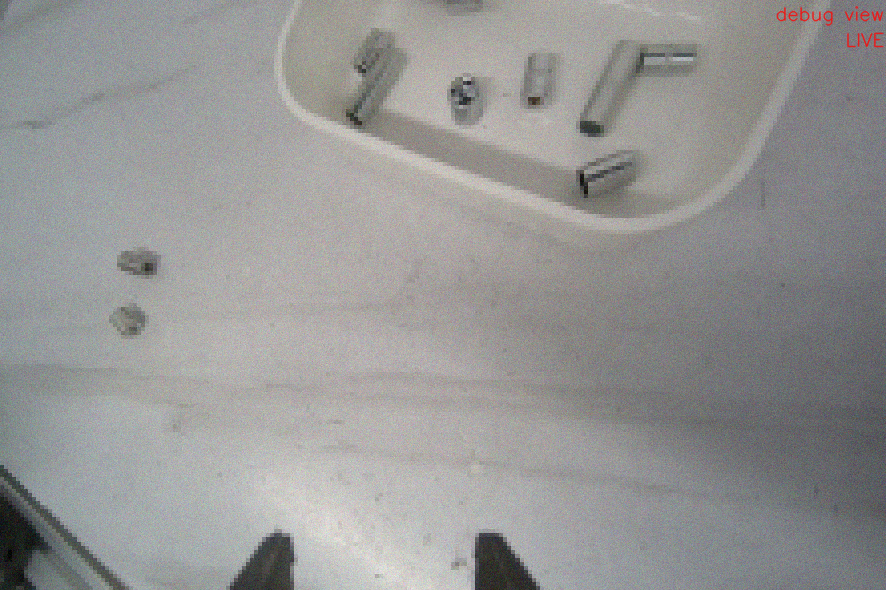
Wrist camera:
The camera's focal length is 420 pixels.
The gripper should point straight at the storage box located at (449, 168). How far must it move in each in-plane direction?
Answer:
For a straight-on approach to the storage box located at (449, 168), shift the end effector 1.1 inches to the right and 2.2 inches up.
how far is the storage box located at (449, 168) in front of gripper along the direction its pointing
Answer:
Depth-wise, along the approach, the storage box located at (449, 168) lies in front of the fingers by 5.8 inches.
